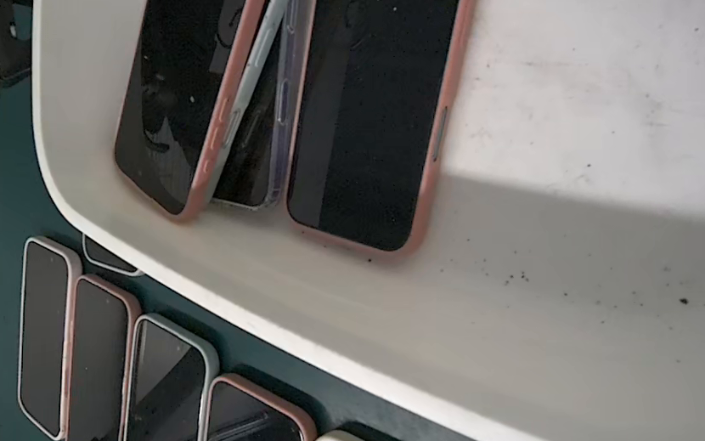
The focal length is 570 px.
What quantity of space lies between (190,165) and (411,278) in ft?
0.400

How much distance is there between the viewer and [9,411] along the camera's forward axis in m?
0.473

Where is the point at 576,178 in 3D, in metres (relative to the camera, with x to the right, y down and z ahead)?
(0.079, -0.013, 0.246)

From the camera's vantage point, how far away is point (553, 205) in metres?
0.249

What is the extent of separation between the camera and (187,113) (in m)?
0.292

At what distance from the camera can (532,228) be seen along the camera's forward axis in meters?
0.252

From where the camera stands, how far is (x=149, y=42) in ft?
0.990

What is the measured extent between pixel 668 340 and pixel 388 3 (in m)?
0.163

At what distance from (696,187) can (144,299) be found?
0.962ft

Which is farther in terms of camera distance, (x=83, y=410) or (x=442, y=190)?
(x=83, y=410)

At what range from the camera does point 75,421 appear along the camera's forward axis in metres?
0.406

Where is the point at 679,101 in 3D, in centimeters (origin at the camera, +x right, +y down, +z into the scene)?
(10.4, -3.6, 23.1)

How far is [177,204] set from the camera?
29.3cm

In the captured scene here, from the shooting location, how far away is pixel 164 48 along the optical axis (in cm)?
29.7

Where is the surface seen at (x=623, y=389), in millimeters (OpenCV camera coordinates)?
(79, 50, 199)

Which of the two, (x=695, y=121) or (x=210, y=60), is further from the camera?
(x=210, y=60)

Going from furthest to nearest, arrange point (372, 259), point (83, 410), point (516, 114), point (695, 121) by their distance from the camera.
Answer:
1. point (83, 410)
2. point (372, 259)
3. point (516, 114)
4. point (695, 121)

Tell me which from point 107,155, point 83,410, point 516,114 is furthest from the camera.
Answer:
point 83,410

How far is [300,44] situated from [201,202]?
3.52 inches

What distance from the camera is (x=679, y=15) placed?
0.758 feet

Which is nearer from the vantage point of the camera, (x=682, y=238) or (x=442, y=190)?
(x=682, y=238)

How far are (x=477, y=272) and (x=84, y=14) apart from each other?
24.0cm
